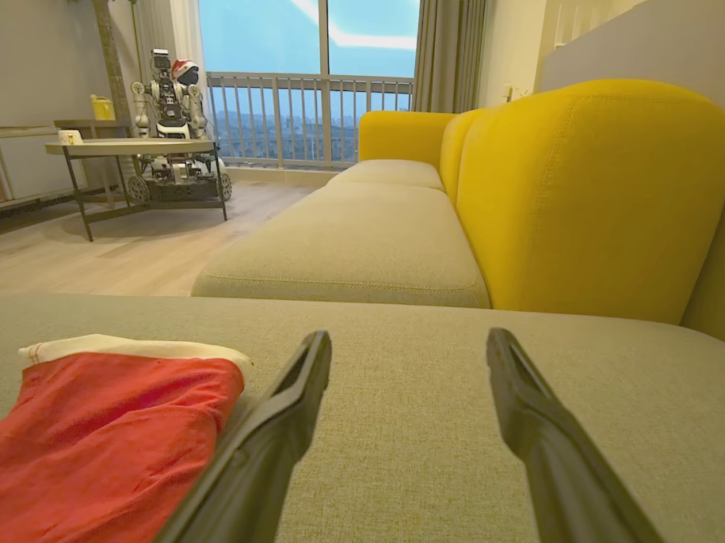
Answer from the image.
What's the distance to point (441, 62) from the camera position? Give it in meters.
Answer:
The camera is 3.518 meters from point (441, 62).
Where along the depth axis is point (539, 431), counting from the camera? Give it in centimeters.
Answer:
I'd say 7.1 centimeters.
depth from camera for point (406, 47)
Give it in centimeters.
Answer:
I'd estimate 376.5 centimeters.
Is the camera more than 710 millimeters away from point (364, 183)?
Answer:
Yes.
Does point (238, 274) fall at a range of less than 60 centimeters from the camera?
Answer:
No.
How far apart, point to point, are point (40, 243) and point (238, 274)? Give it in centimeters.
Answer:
Around 195.5 centimeters, point to point.
